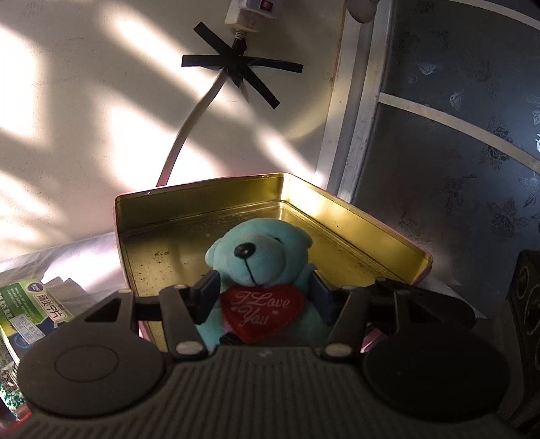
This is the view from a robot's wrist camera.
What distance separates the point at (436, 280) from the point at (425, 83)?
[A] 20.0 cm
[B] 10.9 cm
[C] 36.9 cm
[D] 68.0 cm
C

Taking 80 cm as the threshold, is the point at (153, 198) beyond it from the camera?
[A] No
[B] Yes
A

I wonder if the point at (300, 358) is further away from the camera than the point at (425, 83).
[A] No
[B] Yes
A

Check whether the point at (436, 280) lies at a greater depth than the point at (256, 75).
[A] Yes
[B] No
B

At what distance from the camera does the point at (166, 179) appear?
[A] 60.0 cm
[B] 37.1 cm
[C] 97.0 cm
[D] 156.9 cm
B

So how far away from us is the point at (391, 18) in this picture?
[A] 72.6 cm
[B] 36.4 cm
B

